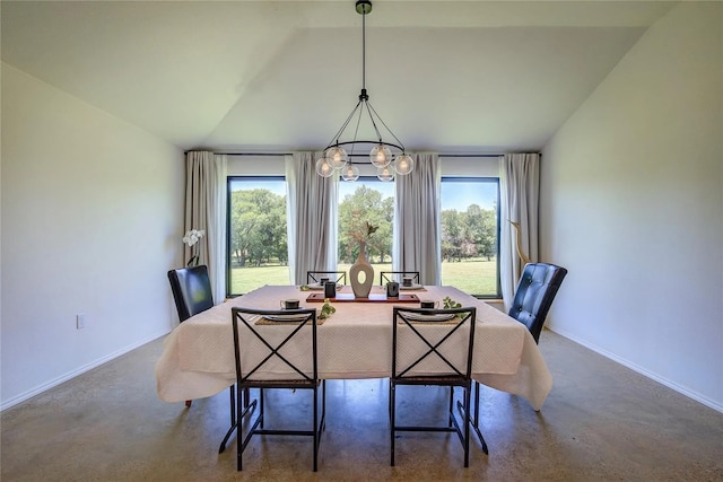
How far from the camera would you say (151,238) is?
12.9 feet

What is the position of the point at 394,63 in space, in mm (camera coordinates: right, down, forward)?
(331, -1762, 3291)

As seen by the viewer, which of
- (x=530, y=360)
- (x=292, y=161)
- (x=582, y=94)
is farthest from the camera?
(x=292, y=161)

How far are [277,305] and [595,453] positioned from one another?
2179 mm

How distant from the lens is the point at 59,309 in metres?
2.79

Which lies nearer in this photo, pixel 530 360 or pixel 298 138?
pixel 530 360

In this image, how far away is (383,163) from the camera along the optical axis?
257 centimetres

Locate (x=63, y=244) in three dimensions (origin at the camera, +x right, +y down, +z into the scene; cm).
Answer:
(-255, 3, 283)

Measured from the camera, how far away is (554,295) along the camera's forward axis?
2201 mm

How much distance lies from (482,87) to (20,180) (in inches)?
165

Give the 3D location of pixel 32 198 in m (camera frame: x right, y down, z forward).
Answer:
(-2.55, -0.33, 2.57)

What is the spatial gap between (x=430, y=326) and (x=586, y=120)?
11.2ft

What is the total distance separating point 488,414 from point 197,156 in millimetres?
4496

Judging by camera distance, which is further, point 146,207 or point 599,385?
point 146,207

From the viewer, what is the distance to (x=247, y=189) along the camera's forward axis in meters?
4.79

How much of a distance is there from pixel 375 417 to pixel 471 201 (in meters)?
3.45

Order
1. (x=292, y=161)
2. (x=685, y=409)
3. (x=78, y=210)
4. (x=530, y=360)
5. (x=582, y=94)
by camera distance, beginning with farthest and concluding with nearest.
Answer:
(x=292, y=161) > (x=582, y=94) > (x=78, y=210) > (x=685, y=409) > (x=530, y=360)

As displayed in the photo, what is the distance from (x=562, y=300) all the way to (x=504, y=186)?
1.67m

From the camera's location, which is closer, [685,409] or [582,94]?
[685,409]

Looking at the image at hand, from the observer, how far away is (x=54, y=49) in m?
2.44

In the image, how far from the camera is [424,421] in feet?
7.50

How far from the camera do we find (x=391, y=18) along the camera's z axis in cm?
281

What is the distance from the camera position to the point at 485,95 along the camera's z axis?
145 inches
